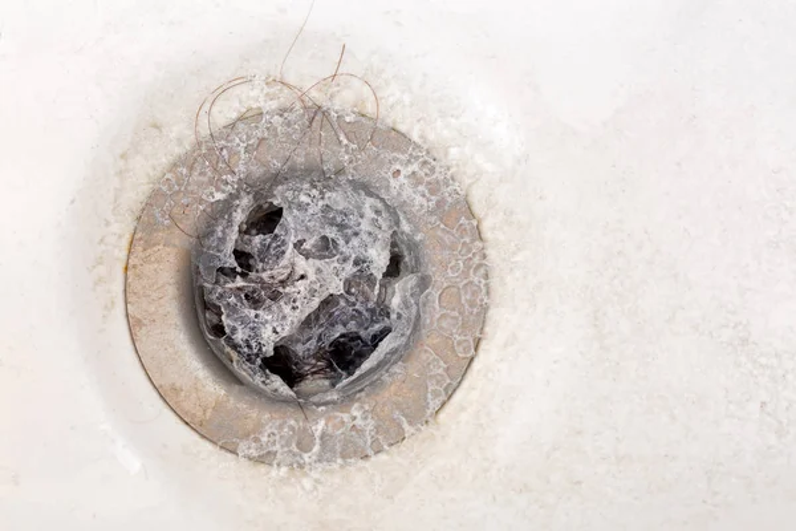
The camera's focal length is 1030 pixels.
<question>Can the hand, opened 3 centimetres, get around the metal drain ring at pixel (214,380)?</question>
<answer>No</answer>
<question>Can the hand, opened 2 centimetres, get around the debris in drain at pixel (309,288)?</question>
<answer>No</answer>
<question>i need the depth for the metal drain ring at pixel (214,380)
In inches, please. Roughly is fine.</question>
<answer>7 inches</answer>
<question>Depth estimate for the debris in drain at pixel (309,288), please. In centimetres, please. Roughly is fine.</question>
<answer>22 centimetres</answer>
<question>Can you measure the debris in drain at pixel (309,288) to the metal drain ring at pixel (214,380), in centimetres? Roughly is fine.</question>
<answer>4 centimetres</answer>
